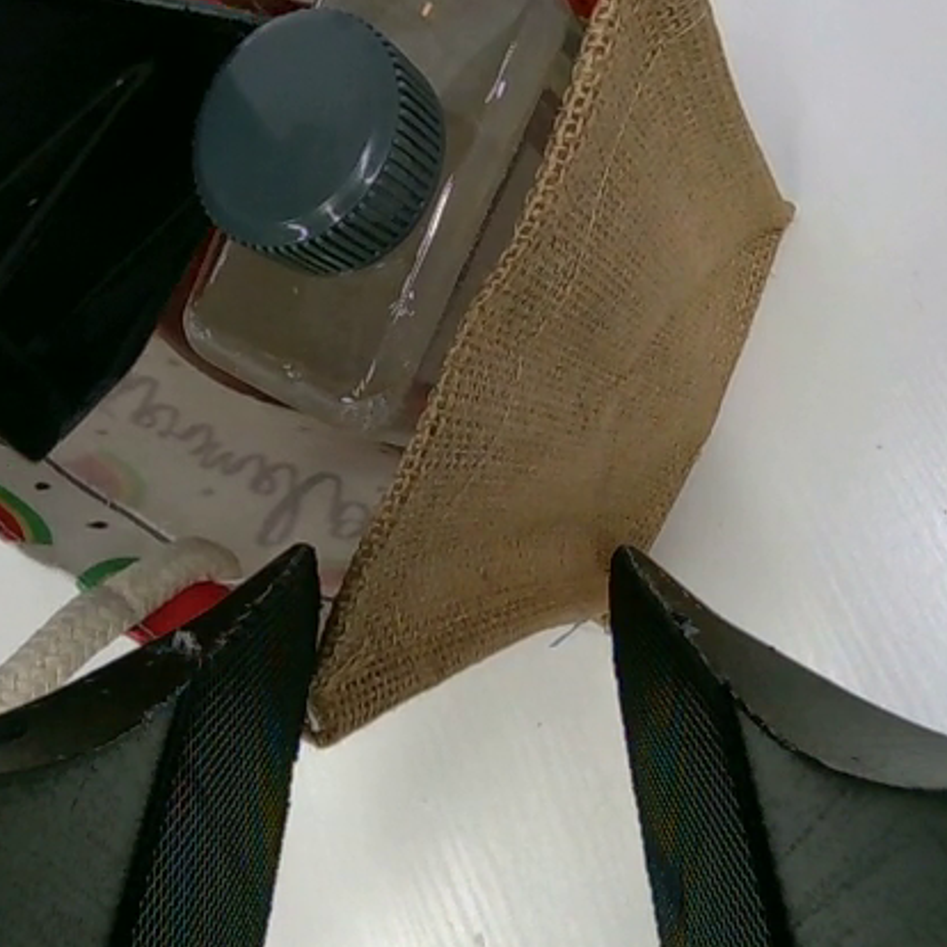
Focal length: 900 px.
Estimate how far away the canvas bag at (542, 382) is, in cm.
16.7
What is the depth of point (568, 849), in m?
0.276
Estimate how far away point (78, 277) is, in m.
0.131
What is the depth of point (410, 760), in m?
0.299
